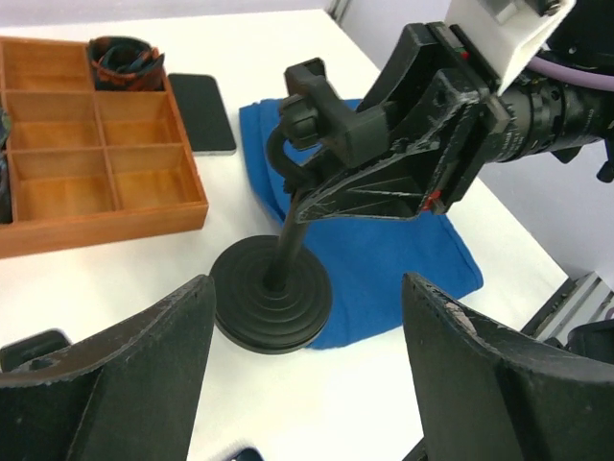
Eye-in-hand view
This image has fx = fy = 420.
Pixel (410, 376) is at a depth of 0.473 m.
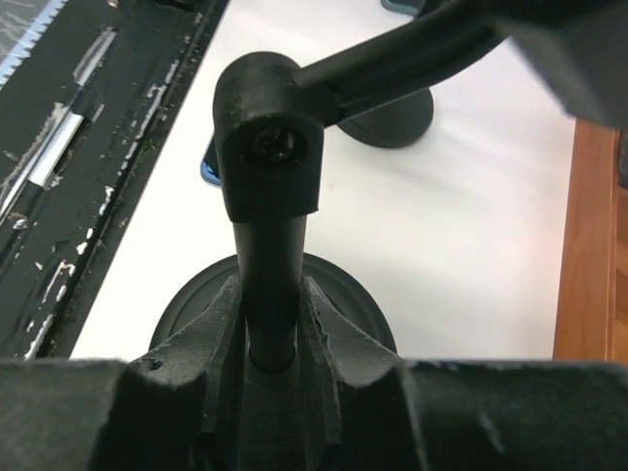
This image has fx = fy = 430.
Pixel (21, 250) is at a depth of 0.271 m.
